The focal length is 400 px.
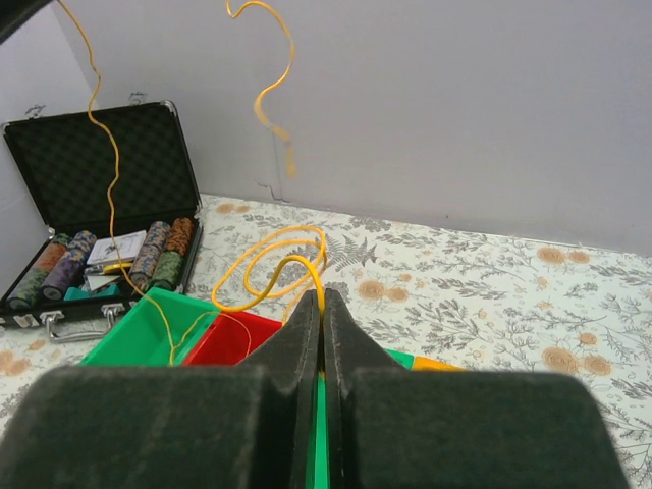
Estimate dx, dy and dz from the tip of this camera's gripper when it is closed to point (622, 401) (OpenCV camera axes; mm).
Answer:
(330, 150, 288)

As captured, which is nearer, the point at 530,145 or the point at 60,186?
the point at 530,145

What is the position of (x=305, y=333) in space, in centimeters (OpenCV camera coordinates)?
(-0.5, 2.1, 10.0)

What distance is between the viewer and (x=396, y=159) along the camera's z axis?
686 mm

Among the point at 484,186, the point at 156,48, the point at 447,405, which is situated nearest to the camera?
the point at 447,405

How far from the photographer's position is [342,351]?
0.088 metres

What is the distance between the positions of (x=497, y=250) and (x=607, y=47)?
0.305 m

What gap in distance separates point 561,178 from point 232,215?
588 millimetres

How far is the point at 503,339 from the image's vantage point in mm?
517

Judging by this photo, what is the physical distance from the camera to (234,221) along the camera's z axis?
2.608 feet

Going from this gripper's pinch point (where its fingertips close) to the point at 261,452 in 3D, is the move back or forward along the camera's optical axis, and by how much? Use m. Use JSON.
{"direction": "back", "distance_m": 0.111}

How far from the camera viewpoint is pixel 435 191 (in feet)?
2.279

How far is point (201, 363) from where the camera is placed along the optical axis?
462 mm

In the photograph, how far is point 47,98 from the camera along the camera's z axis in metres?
0.747

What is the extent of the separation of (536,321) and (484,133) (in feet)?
0.934

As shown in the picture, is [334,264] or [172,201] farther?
[172,201]

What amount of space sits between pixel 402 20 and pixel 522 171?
0.944 ft

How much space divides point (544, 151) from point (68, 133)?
779 millimetres

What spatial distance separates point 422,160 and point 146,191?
0.506 meters

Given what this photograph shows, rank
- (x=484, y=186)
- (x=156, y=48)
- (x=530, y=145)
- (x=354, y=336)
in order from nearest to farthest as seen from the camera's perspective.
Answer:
1. (x=354, y=336)
2. (x=530, y=145)
3. (x=484, y=186)
4. (x=156, y=48)

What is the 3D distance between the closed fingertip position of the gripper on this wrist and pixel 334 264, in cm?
51.5

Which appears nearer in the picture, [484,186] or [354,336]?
[354,336]

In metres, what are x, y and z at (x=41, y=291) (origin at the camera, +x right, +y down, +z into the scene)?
(-0.461, 0.069, 0.639)

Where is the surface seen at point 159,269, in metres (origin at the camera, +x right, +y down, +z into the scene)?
(-0.264, 0.032, 0.631)

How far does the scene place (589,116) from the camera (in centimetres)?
54.0

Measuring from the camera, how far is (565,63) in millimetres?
513

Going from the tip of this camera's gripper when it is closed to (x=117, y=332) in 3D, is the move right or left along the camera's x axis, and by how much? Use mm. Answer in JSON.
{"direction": "left", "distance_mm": 258}
